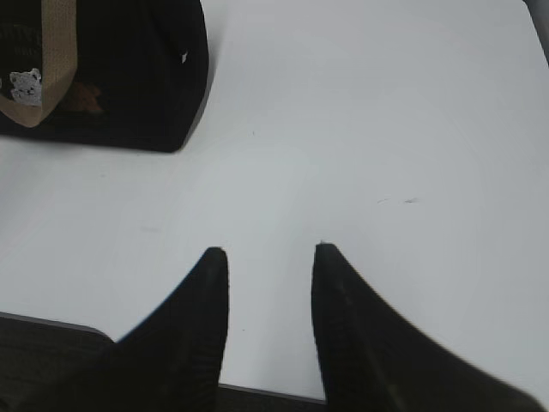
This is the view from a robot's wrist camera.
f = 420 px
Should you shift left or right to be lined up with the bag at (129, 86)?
left
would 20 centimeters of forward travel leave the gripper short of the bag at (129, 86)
Yes
